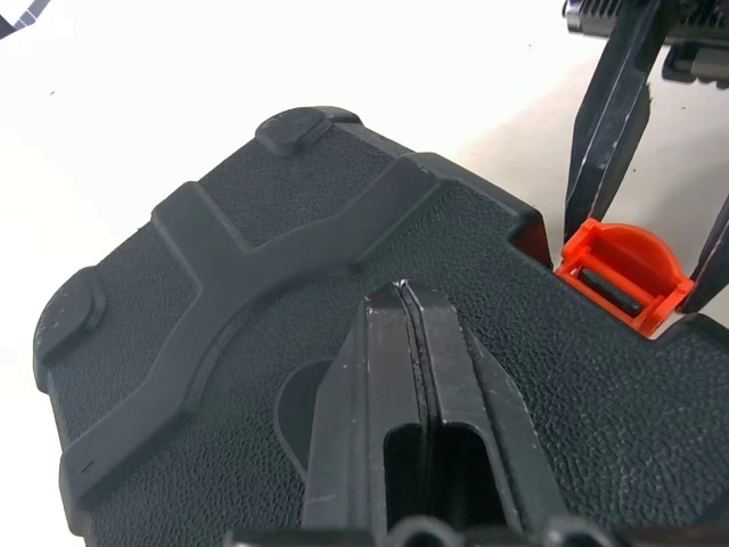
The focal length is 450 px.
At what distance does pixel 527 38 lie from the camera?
0.224 meters

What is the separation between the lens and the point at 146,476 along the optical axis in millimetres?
104

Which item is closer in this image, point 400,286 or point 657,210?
point 400,286

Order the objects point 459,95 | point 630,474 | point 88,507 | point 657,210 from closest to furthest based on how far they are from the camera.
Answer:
1. point 630,474
2. point 88,507
3. point 657,210
4. point 459,95

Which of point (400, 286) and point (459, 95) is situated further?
point (459, 95)

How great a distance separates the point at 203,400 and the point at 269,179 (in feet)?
0.239

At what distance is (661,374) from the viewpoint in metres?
0.084

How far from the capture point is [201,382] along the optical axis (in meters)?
0.111

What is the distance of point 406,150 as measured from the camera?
5.22 inches

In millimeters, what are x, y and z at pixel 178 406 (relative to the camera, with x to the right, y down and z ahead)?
(-45, 32, 108)

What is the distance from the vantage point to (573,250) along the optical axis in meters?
0.114

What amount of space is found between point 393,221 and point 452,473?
0.231ft

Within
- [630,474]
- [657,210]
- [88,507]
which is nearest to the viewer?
[630,474]

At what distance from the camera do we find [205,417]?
10.7cm

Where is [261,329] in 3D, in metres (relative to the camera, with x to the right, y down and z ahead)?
(-0.026, 0.014, 0.114)

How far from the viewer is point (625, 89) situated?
0.116 meters

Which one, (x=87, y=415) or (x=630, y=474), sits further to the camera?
(x=87, y=415)

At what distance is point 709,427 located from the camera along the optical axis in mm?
78

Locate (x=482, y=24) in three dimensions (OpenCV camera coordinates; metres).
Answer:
(0.063, -0.134, 0.241)

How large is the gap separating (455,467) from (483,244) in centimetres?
6.0

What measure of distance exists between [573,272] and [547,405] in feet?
0.144

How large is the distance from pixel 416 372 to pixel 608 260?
0.074 metres

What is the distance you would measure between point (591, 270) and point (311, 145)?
92 millimetres
